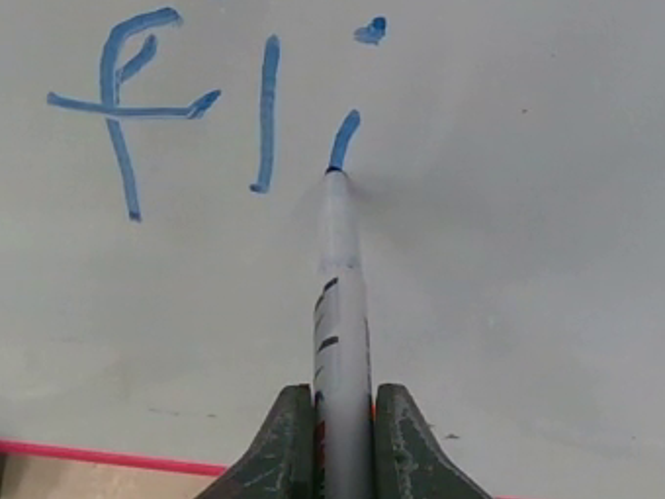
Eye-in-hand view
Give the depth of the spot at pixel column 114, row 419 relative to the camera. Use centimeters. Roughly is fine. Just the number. 26
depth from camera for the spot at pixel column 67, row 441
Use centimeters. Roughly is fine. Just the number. 27
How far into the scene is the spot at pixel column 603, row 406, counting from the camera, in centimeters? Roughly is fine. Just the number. 24
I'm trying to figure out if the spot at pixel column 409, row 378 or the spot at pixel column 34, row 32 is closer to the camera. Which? spot at pixel column 34, row 32
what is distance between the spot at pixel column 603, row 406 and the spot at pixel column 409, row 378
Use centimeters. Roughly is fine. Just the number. 6
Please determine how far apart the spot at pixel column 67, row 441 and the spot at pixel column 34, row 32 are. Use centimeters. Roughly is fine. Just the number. 15
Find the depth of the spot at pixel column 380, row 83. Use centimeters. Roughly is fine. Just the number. 17
